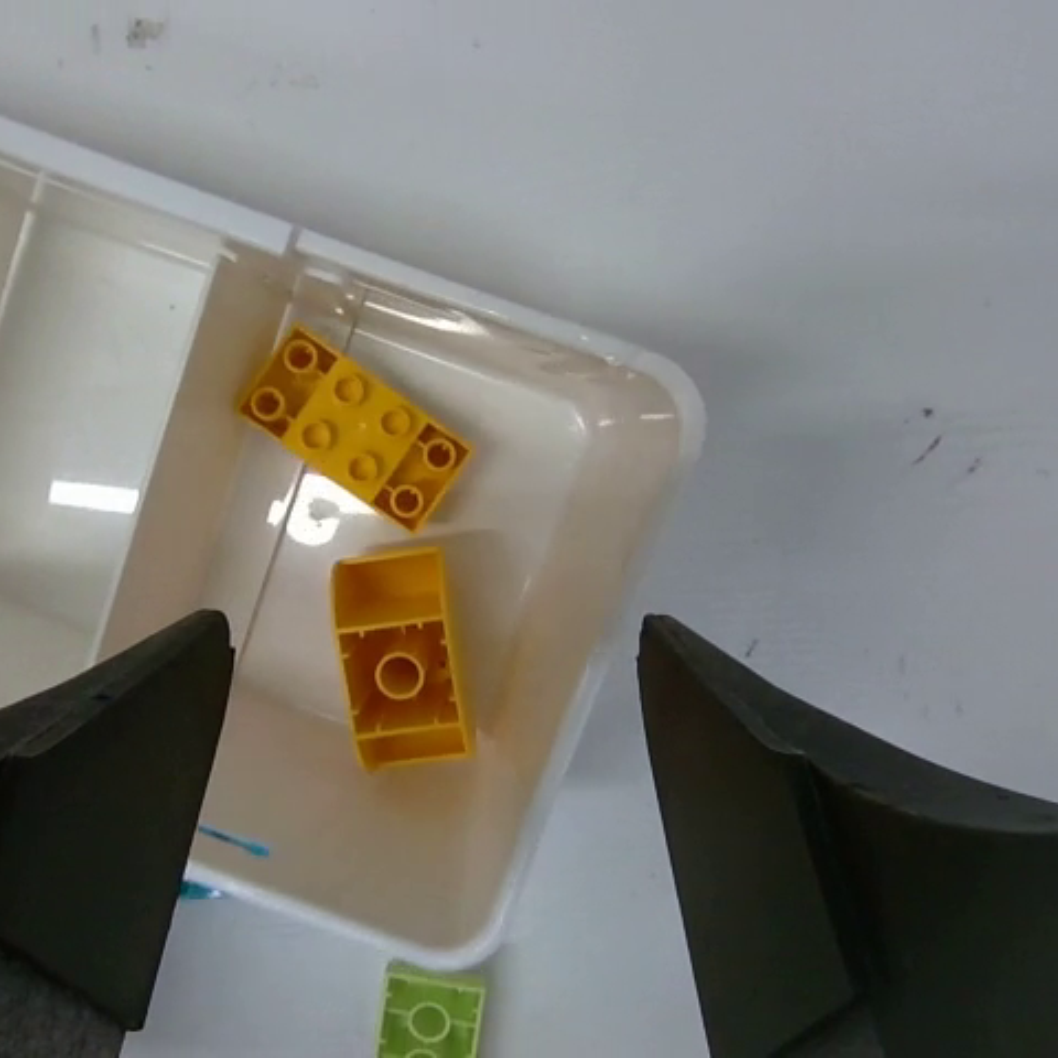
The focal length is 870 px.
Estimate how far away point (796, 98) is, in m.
0.25
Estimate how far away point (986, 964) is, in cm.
5.5
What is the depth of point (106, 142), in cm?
26.9
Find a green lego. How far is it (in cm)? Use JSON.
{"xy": [433, 1012], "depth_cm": 26.8}
